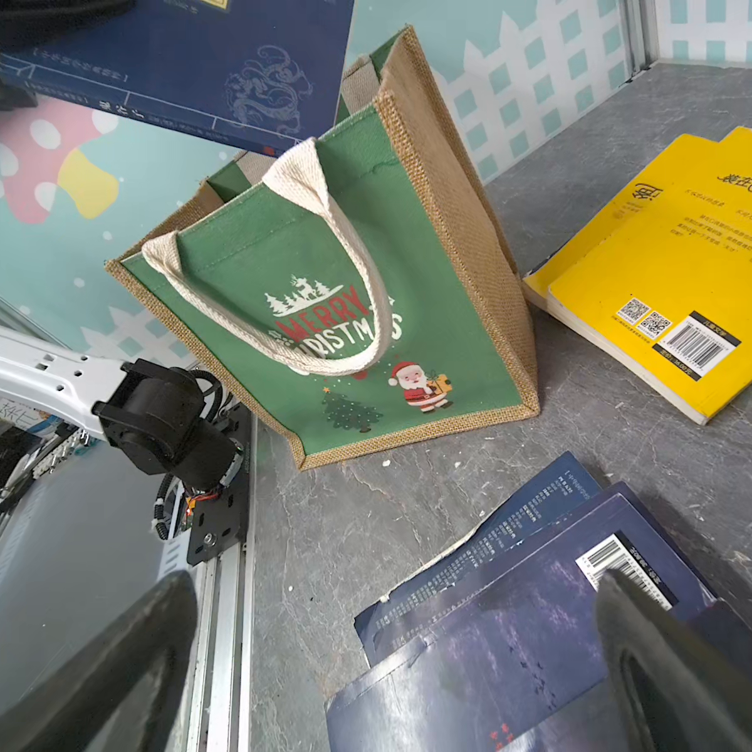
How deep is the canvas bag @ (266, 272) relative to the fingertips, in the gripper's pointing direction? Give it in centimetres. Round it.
22

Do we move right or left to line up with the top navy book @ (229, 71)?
left

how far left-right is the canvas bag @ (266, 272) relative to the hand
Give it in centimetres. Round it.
9 to the left

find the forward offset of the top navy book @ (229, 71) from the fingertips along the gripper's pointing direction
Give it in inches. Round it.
10

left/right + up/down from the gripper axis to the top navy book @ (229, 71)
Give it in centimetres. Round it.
11 to the left; 12 up

